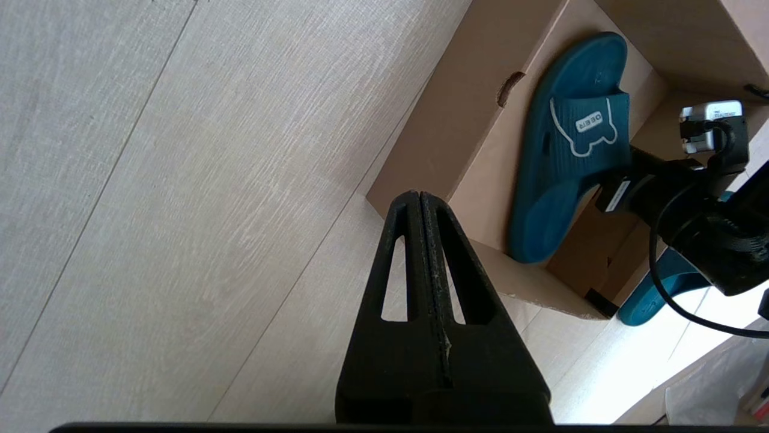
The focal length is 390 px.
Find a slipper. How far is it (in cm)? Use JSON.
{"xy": [575, 134], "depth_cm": 41.9}
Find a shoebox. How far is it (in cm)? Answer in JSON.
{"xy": [698, 47], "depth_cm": 41.5}
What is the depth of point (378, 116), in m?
0.369
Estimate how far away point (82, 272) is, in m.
0.321
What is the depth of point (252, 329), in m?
0.410
